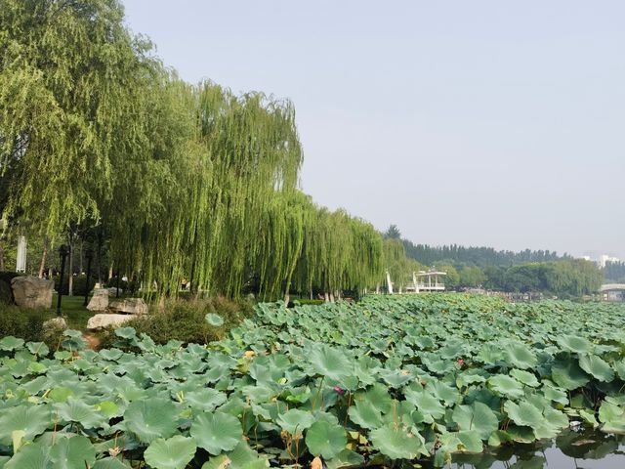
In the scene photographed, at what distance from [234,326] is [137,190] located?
3.45 m

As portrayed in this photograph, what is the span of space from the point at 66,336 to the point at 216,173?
7.47 m

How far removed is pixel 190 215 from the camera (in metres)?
12.2

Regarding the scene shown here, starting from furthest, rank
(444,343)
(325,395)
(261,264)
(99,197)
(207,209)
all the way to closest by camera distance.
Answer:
1. (261,264)
2. (207,209)
3. (99,197)
4. (444,343)
5. (325,395)

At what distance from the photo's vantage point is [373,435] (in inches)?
93.4

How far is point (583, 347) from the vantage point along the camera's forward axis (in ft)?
12.5

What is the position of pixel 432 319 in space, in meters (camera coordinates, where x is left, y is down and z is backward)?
(-2.18, 1.56, -8.74)

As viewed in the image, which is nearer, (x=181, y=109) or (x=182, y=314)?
(x=182, y=314)

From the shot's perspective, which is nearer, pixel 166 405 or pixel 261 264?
pixel 166 405

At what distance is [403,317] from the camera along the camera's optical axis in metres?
10.2

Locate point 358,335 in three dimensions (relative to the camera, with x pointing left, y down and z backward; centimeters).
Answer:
(-68, 149, -705)

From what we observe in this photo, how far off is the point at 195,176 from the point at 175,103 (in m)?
1.89

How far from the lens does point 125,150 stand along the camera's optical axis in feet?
30.0

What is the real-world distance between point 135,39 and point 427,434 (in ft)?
29.4

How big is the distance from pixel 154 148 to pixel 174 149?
0.47 metres

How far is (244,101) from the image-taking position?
14.3 metres

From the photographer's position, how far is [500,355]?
3.99 m

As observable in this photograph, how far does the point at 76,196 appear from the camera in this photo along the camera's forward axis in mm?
8305

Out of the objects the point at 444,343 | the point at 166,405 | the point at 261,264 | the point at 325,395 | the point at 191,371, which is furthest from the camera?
the point at 261,264

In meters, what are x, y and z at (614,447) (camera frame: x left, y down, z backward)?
(-2.01, 1.41, -3.19)

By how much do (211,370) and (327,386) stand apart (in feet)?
3.23

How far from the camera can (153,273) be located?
39.6ft

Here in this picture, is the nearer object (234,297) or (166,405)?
(166,405)
